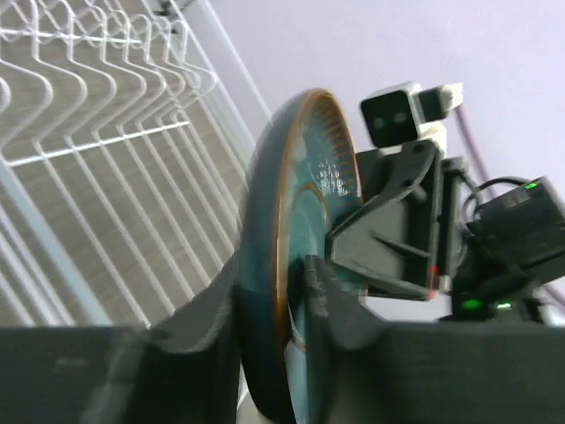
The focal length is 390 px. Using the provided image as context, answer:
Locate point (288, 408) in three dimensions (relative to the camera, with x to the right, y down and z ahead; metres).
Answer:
(0.002, 0.054, 0.105)

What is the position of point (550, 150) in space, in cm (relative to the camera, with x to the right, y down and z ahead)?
(37.2, -8.6, 52.6)

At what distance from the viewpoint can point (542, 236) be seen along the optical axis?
0.864 ft

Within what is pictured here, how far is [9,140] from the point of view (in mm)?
298

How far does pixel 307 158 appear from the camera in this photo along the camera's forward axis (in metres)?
0.17

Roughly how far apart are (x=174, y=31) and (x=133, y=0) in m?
0.11

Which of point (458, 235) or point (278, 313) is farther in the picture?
point (458, 235)

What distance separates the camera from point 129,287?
13.54 inches

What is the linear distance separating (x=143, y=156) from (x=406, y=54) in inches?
15.19

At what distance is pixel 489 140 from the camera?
0.55 m

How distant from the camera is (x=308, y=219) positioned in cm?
16.9

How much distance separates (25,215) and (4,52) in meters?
0.24

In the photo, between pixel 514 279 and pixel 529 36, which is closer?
pixel 514 279

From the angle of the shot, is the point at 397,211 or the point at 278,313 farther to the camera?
the point at 397,211

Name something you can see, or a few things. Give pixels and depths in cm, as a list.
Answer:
- plate (303, 171): 16.4 cm

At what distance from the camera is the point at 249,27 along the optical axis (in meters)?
0.60

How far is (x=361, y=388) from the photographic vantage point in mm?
53

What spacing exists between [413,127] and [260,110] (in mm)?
406
